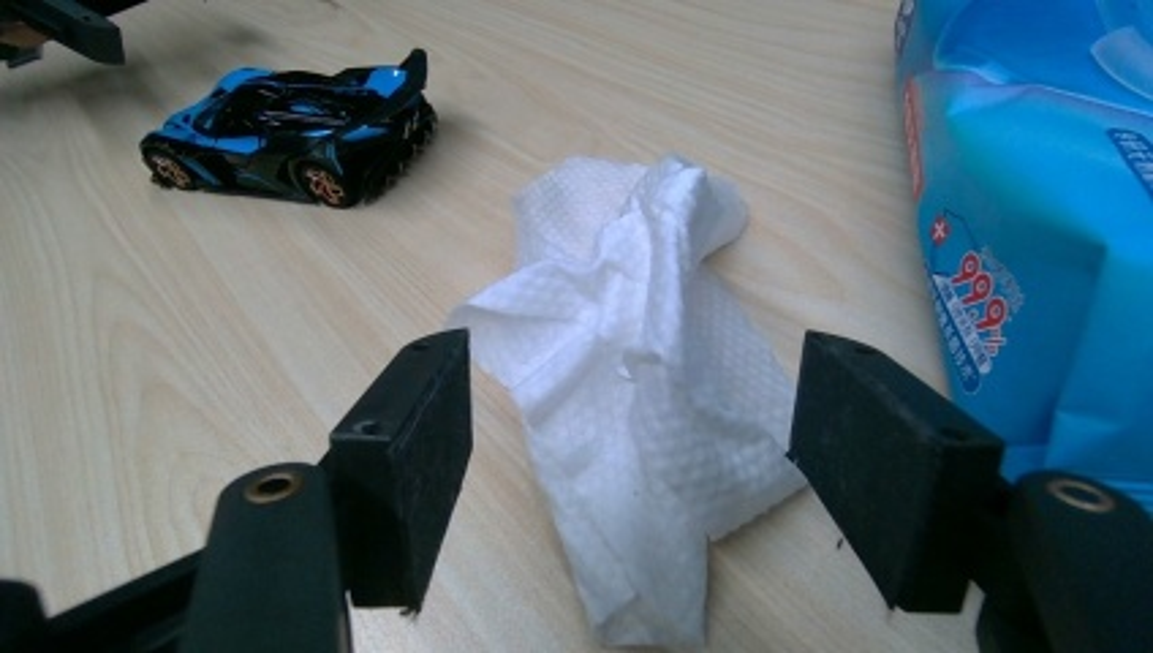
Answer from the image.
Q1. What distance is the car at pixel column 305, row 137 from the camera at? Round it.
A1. 23 centimeters.

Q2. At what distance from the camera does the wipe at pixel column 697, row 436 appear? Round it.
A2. 12 centimeters.

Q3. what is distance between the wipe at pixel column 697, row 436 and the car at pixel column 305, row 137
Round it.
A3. 19 centimeters.

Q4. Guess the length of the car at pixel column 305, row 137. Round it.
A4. 13 centimeters.

